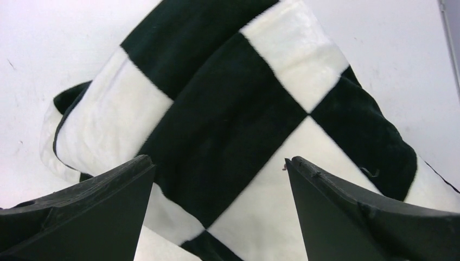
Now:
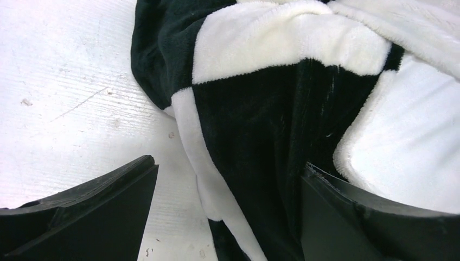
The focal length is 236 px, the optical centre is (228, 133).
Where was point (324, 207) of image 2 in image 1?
on the gripper
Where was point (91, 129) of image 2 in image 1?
hidden
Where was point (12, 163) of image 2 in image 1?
out of view
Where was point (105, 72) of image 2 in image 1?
hidden
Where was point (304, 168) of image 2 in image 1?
on the gripper
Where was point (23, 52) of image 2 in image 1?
hidden
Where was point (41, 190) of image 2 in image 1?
out of view
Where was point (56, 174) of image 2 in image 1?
out of view
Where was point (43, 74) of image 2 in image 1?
hidden
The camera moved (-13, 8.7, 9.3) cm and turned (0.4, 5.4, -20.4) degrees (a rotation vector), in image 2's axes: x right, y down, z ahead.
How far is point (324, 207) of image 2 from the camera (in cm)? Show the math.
Same point in image 1: it moves with the camera, so can't triangulate
Estimated depth: about 9.0 cm
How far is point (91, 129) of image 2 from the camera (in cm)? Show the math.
Same point in image 1: hidden, so can't triangulate
Estimated depth: about 23.6 cm
